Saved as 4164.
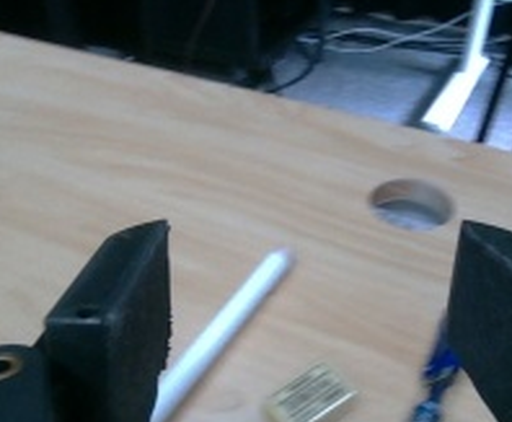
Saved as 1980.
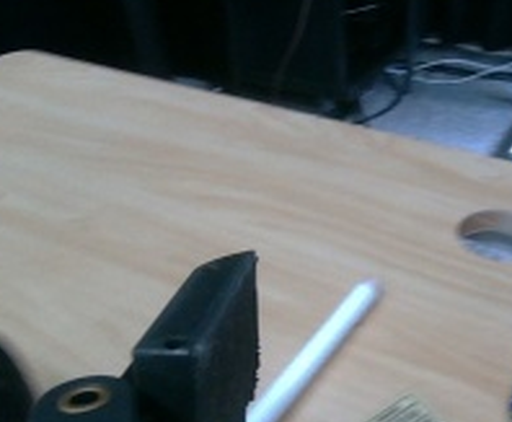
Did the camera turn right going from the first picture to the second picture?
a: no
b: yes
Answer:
a
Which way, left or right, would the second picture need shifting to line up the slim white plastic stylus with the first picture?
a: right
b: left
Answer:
b
